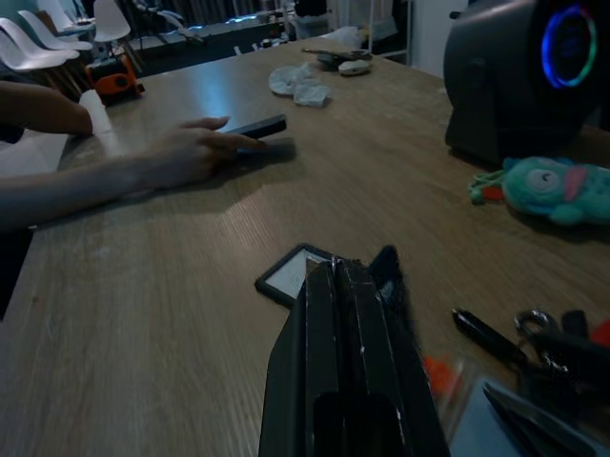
the surface at x=30, y=220 camera distance (inches) = 17.6
the surface at x=147, y=411 observed depth (inches) = 9.5
the surface at x=508, y=253 or the surface at x=115, y=265 farther away = surface at x=115, y=265
distance between the surface at x=485, y=289 and the surface at x=508, y=253 (inches) = 1.9
est. distance the surface at x=115, y=265 to the surface at x=75, y=369 (inches) = 4.6
direct distance the surface at x=122, y=348–the surface at x=30, y=220 (inches) = 10.5
depth of the surface at x=485, y=289 (inches) = 11.0
the surface at x=122, y=348 depth (inches) = 11.3
